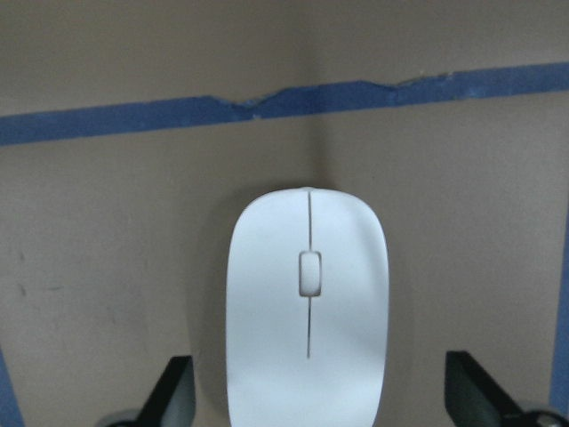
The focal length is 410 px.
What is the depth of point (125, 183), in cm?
15.4
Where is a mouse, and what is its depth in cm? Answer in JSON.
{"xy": [307, 302], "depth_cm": 14.5}
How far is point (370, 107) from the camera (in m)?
0.151
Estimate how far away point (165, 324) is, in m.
0.170
